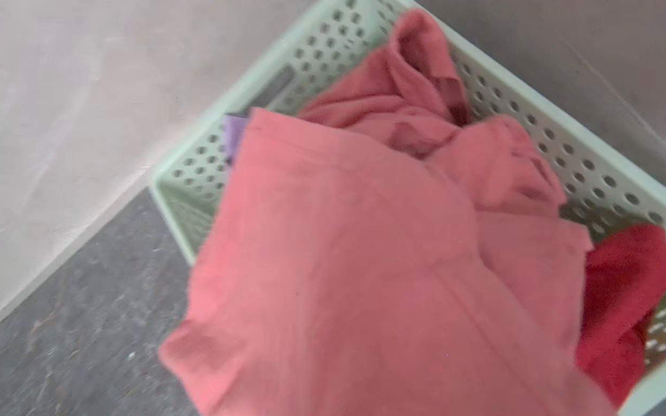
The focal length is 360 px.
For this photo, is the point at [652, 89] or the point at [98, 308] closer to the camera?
the point at [652, 89]
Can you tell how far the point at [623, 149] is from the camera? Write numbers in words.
twenty-four centimetres
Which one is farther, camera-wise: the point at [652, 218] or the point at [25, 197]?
the point at [25, 197]
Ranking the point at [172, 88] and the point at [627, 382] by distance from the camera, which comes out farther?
the point at [172, 88]
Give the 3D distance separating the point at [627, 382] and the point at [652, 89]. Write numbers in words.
fifteen centimetres
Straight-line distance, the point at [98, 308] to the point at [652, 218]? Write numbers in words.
fifty centimetres
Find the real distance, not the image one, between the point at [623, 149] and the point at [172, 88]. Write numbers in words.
forty-two centimetres
